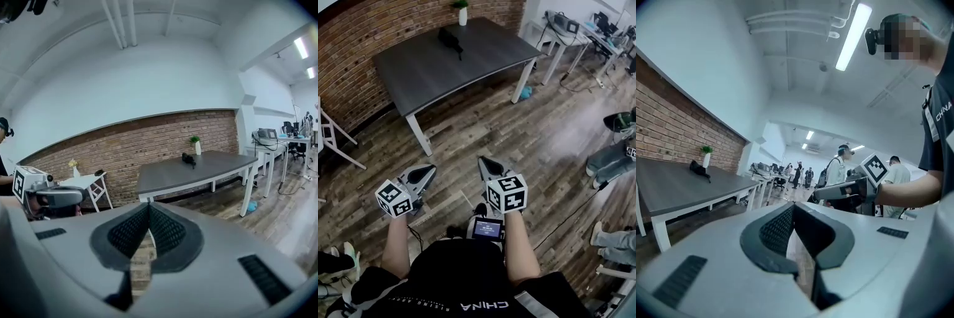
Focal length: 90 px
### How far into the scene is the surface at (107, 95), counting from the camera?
Around 1057 millimeters

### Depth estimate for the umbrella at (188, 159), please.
Around 1066 millimeters

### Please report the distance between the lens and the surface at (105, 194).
Around 1364 millimeters

